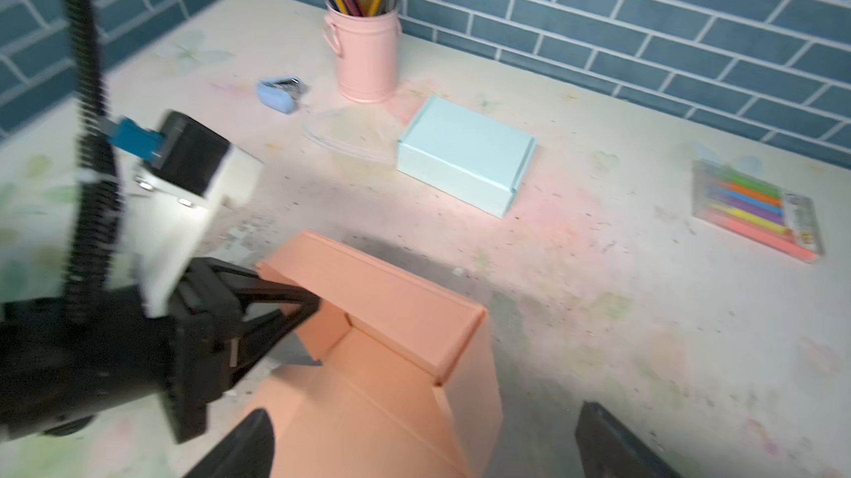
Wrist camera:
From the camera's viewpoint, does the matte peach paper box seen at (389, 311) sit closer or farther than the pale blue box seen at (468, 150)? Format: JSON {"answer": "closer"}
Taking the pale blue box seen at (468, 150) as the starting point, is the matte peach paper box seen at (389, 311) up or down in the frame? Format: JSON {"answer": "down"}
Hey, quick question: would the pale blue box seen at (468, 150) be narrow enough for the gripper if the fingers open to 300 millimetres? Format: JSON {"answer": true}
